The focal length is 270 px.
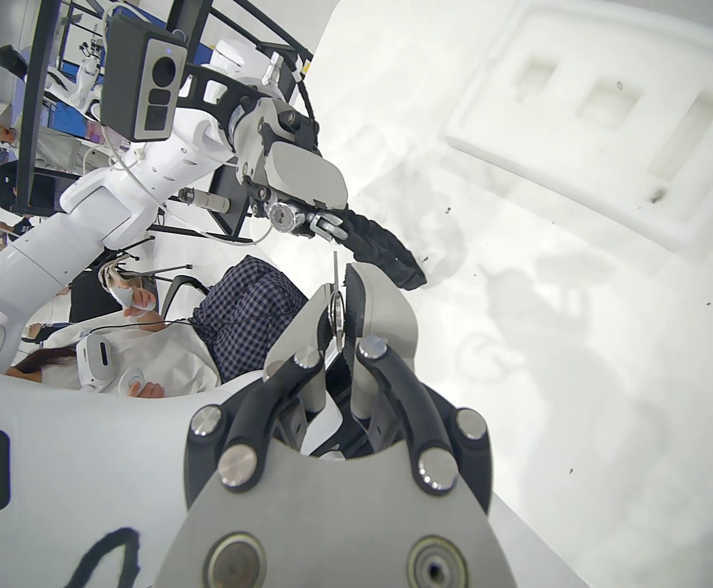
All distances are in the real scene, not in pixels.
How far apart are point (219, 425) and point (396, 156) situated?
477 mm

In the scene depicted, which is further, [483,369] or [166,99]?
[483,369]

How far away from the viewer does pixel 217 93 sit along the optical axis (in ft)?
0.750

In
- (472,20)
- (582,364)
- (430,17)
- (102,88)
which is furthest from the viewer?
(430,17)

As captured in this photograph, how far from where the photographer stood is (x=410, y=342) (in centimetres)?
9.9

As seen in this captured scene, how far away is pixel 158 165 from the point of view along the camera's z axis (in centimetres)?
34.7

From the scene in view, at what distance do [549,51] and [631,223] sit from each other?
229 mm

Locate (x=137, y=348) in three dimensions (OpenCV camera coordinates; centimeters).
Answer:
(-62.6, 19.5, 78.3)

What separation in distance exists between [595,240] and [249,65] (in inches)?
16.97

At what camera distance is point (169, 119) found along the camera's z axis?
0.590ft

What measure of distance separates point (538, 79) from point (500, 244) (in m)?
0.207

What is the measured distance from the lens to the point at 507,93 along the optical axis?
32.1 centimetres

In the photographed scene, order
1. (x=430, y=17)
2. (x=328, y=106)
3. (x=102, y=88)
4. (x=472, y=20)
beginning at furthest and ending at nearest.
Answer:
(x=328, y=106)
(x=430, y=17)
(x=472, y=20)
(x=102, y=88)

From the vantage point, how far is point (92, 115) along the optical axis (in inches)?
78.13

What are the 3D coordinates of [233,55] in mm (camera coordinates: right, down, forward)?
(-117, -236, 263)

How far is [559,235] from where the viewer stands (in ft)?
1.039

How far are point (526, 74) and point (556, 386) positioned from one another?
1.291 ft

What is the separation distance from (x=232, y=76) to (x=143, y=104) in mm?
142

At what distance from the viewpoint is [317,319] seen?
103 mm

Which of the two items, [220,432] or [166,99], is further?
[166,99]

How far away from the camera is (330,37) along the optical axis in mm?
534

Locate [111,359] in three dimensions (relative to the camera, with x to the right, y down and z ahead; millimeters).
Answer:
(-645, 211, 707)

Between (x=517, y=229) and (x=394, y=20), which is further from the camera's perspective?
(x=394, y=20)
